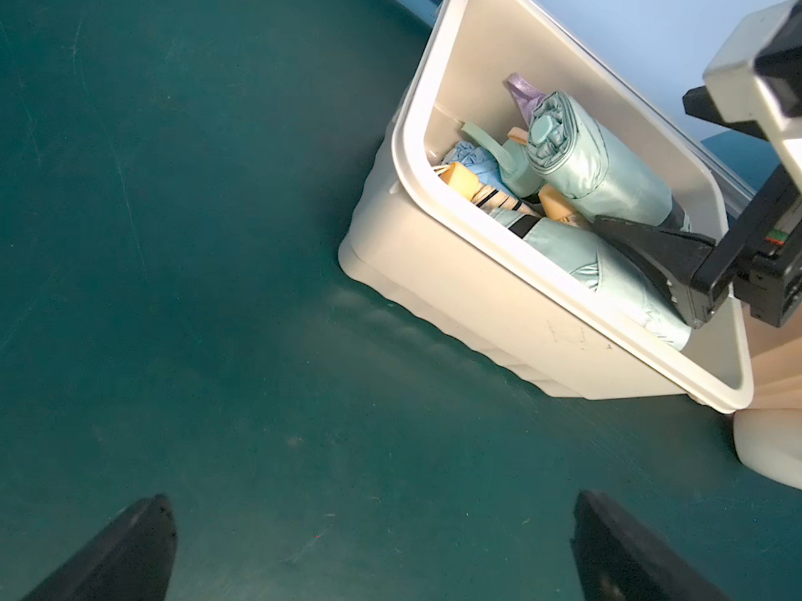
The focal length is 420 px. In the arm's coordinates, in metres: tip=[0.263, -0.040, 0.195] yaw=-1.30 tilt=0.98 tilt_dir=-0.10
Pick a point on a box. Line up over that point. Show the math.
Box: at (462, 285)
Spot straight below the gripper: (223, 469)
Gap right in the picture: about 0.115 m
Gap up in the picture: about 0.096 m
Picture right, in the arm's axes = (cos(yaw), sin(yaw)) = (cos(-1.30), sin(-1.30)) = (0.267, -0.964)
Picture up, in the arm's axes = (-sin(yaw), cos(yaw)) = (0.964, 0.267)
Move = gap right * picture right + gap up * picture up = 0.115 * (0.267, -0.964) + 0.096 * (0.964, 0.267) = (0.123, -0.085) m
Goal = tip + move = (0.263, -0.040) + (0.123, -0.085) = (0.386, -0.125) m
Distance to move = sqrt(0.123^2 + (-0.085)^2) = 0.150 m
Lined up before moving (within 0.02 m)? 0.150 >= 0.02, so no
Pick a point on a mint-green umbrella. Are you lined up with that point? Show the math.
Mint-green umbrella: at (599, 162)
Spot straight below the gripper: (223, 469)
Gap right in the picture: about 0.156 m
Gap up in the picture: about 0.149 m
Picture right, in the arm's axes = (cos(yaw), sin(yaw)) = (cos(-1.30), sin(-1.30)) = (0.267, -0.964)
Picture up, in the arm's axes = (-sin(yaw), cos(yaw)) = (0.964, 0.267)
Move = gap right * picture right + gap up * picture up = 0.156 * (0.267, -0.964) + 0.149 * (0.964, 0.267) = (0.185, -0.111) m
Goal = tip + move = (0.263, -0.040) + (0.185, -0.111) = (0.448, -0.151) m
Distance to move = sqrt(0.185^2 + (-0.111)^2) = 0.216 m
Lined up (within 0.02 m)? 0.216 >= 0.02, so no
